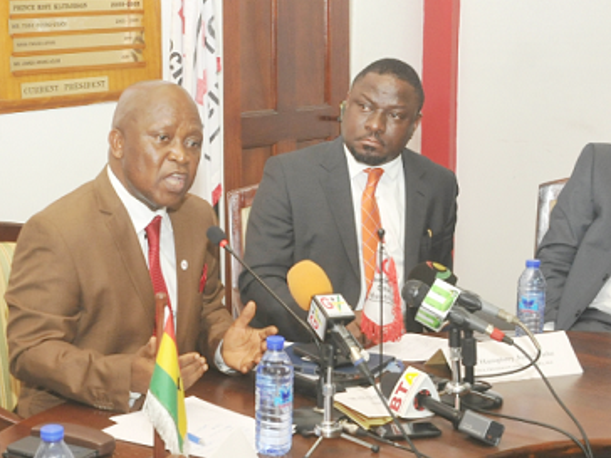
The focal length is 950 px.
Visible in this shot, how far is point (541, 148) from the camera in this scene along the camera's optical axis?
582 cm

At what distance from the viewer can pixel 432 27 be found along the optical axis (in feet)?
20.1

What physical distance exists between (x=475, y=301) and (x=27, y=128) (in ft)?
7.39

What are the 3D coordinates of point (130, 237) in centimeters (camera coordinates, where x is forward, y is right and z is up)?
(251, -47, -2)

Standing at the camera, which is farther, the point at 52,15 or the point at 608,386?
the point at 52,15

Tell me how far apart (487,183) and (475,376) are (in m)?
3.69

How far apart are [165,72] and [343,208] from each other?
4.60ft

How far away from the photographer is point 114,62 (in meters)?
4.12

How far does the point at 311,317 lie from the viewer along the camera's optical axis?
2.15 meters

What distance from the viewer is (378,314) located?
9.02 ft

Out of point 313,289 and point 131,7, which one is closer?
point 313,289

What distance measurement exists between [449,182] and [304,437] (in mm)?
1739

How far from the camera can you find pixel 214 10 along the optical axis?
4.42 m

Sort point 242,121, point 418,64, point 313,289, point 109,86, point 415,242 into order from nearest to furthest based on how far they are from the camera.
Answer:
point 313,289
point 415,242
point 109,86
point 242,121
point 418,64

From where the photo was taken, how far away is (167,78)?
14.2 feet

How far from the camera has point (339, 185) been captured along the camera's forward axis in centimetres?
341

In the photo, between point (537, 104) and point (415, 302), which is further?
point (537, 104)

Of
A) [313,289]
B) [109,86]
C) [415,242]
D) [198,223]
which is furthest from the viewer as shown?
[109,86]

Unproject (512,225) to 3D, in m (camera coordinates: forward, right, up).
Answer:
(6.01, 1.30, 0.02)

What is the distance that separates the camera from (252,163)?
17.1 feet

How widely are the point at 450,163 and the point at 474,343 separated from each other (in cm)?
400

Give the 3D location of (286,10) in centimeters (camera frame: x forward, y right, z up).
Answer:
(522, -11, 120)

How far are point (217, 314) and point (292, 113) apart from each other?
9.01ft
